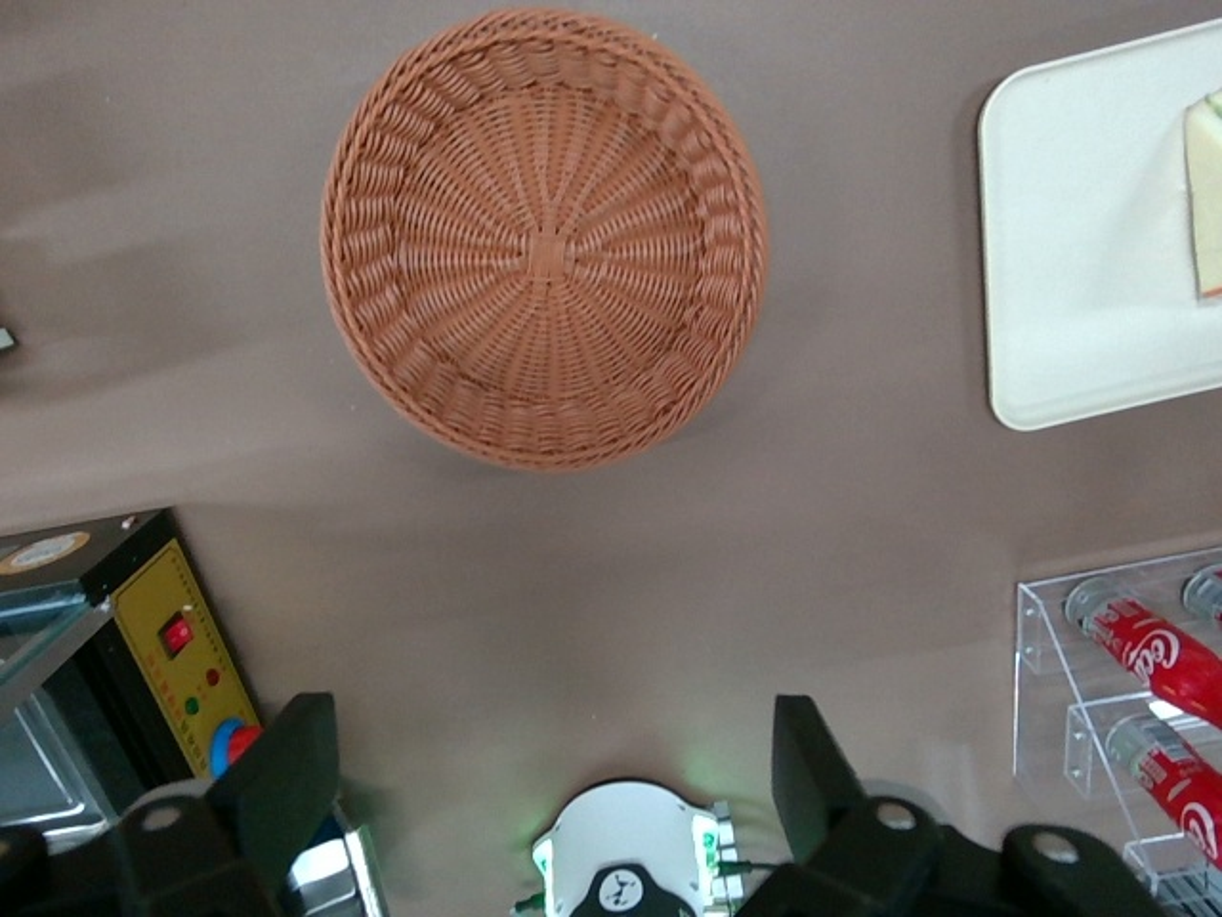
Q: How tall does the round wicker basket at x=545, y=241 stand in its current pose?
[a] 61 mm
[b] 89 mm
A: [a]
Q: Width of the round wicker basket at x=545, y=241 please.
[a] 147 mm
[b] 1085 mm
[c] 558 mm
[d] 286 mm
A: [d]
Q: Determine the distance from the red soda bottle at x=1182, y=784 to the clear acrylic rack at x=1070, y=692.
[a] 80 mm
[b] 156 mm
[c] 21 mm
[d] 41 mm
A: [b]
